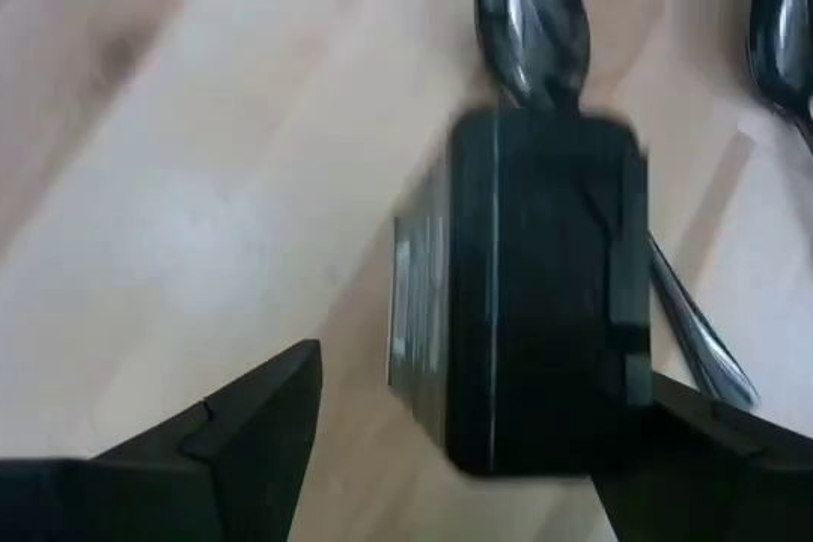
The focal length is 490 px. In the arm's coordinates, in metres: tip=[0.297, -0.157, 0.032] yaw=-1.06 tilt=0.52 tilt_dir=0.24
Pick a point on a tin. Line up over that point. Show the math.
Tin: pixel (536, 286)
Going straight down, the gripper lands at: (448, 361)
Error right in the image ≈ 0.002 m
Error up in the image ≈ 0.012 m
Image right, in the arm's axes = (cos(yaw), sin(yaw)) = (cos(-1.06), sin(-1.06)) = (0.489, -0.872)
Image up, in the arm's axes = (-sin(yaw), cos(yaw)) = (0.872, 0.489)
Move = error right * image right + error up * image up = 0.002 * (0.489, -0.872) + 0.012 * (0.872, 0.489) = (0.011, 0.004) m
Target = tip + move = (0.297, -0.157) + (0.011, 0.004) = (0.308, -0.153) m
Length of the move = sqrt(0.011^2 + 0.004^2) = 0.012 m
Lined up already (within 0.02 m)? 0.012 < 0.02, so yes
